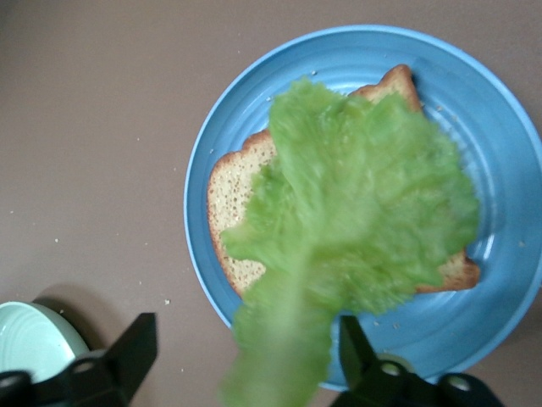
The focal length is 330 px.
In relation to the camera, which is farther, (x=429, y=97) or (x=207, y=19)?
(x=207, y=19)

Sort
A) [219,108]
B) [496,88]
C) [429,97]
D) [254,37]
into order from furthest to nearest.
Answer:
[254,37] > [219,108] > [429,97] > [496,88]

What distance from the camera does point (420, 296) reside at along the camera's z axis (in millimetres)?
175

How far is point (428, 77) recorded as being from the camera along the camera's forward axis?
0.166 meters

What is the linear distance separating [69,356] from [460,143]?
0.345 metres

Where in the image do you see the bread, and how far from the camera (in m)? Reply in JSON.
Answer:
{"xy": [234, 212], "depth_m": 0.208}

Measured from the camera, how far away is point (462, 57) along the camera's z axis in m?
0.149

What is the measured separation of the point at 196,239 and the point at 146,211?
81 millimetres

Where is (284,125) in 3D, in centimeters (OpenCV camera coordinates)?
(0.6, -4.0, 16.7)

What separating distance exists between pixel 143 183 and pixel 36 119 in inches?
6.70

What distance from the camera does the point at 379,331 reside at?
18.4 cm

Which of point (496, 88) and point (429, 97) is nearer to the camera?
point (496, 88)

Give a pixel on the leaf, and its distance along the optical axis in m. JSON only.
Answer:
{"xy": [365, 212], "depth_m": 0.158}

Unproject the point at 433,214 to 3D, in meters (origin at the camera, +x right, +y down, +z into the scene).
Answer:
(0.077, 0.004, 0.156)

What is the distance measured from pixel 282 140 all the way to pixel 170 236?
0.145m

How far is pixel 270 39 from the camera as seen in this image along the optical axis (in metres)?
0.223

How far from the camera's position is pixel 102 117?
0.979 ft

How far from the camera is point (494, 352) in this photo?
173 mm

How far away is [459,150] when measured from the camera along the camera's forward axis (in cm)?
16.6

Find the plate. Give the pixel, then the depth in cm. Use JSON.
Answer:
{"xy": [508, 110], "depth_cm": 14.5}
